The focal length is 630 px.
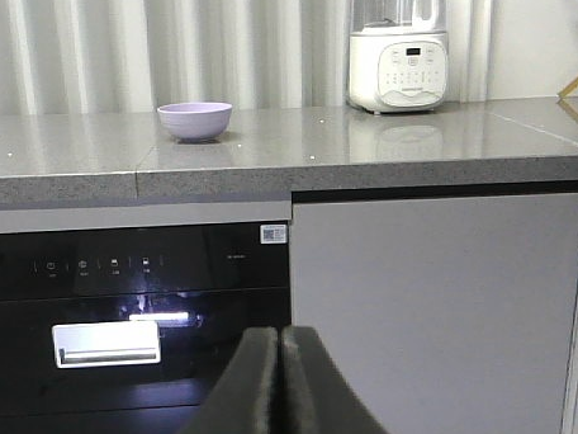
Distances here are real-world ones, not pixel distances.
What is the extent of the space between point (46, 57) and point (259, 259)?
0.875m

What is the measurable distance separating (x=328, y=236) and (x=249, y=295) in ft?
0.525

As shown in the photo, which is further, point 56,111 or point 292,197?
point 56,111

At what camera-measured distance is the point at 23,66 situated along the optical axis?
1500mm

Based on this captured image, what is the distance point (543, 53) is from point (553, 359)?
81.8cm

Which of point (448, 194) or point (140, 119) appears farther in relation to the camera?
point (140, 119)

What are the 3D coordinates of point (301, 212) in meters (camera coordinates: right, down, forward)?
(0.018, -0.007, 0.968)

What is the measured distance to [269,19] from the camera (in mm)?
1525

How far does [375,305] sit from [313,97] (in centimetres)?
72.5

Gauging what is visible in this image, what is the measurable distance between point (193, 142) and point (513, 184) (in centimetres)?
54.4

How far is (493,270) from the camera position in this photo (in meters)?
1.022

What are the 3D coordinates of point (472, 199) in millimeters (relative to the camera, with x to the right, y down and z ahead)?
(283, -27, 980)

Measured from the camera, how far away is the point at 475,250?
100.8cm

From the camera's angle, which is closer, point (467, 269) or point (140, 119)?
point (467, 269)

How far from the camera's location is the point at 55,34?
1515 mm

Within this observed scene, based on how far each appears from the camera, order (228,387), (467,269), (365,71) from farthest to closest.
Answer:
(365,71) > (467,269) > (228,387)

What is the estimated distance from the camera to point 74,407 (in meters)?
1.050

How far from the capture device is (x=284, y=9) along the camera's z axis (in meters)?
1.506

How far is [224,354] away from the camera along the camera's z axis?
3.410 feet

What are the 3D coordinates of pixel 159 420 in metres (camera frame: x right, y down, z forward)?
(-0.221, 0.346, 1.070)

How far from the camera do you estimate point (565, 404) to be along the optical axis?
1107 millimetres

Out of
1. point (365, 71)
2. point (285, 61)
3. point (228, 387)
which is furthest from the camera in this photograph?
point (285, 61)

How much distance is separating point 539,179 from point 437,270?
20.7 cm
